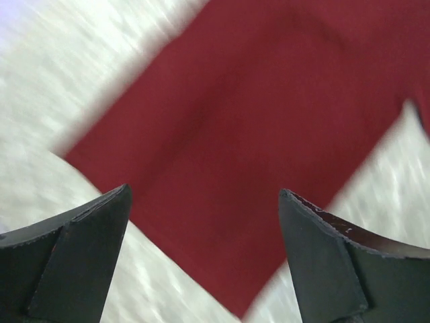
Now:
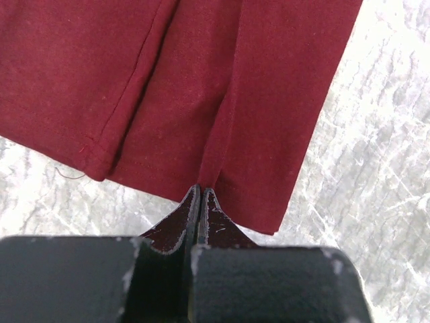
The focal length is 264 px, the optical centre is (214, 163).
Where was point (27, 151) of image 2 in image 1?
[90, 184]
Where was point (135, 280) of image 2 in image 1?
on the gripper
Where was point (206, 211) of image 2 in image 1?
on the gripper
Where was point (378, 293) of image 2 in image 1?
out of view
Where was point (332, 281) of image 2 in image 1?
on the gripper
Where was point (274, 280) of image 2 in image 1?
on the gripper
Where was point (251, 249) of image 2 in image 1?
on the gripper
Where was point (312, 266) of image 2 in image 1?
on the gripper
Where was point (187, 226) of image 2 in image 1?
on the gripper
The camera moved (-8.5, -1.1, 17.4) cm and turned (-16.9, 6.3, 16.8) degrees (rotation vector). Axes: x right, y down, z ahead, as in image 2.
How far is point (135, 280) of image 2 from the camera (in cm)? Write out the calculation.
Match in image 1: it moves with the camera, so can't triangulate
Estimated depth ≈ 3.6 cm
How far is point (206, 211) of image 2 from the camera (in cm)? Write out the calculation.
Match in image 1: it moves with the camera, so can't triangulate
Estimated depth ≈ 10.5 cm
